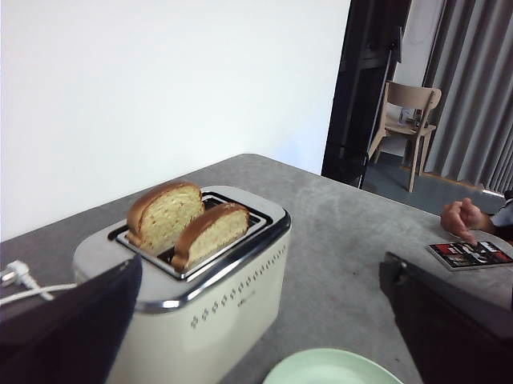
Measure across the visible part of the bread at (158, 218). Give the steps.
True size: about 10.0 cm
Endpoints: (133, 245), (191, 183)
Apparent size = sqrt((191 - 133)^2 + (245 - 183)^2) = 85 px
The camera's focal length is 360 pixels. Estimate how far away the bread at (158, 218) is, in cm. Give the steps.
Distance from the camera = focal length * true size / apparent size = 360 * 10.0 / 85 = 42.4 cm
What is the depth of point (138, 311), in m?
0.324
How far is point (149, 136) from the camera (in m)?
0.866
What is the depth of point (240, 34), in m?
0.999
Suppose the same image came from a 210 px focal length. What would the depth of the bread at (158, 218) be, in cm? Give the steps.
Distance from the camera = focal length * true size / apparent size = 210 * 10.0 / 85 = 24.7 cm
